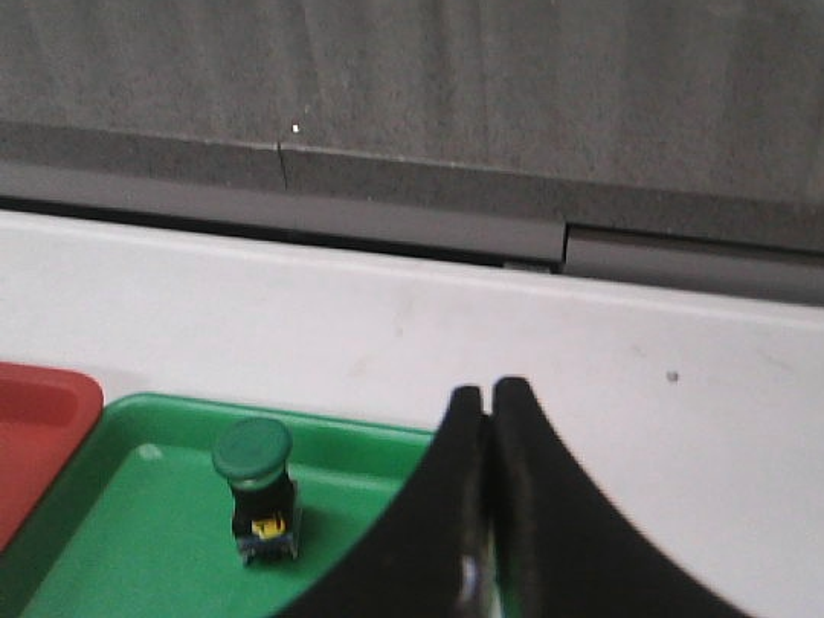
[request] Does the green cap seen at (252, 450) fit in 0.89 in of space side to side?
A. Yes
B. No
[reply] B
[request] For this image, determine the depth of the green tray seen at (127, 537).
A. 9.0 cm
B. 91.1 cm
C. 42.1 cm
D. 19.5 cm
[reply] C
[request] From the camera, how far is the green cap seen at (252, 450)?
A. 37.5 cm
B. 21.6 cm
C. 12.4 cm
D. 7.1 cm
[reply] A
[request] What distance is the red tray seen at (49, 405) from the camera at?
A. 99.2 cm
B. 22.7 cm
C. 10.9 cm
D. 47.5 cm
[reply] D
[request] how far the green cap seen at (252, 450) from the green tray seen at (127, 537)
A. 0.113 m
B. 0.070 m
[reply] A
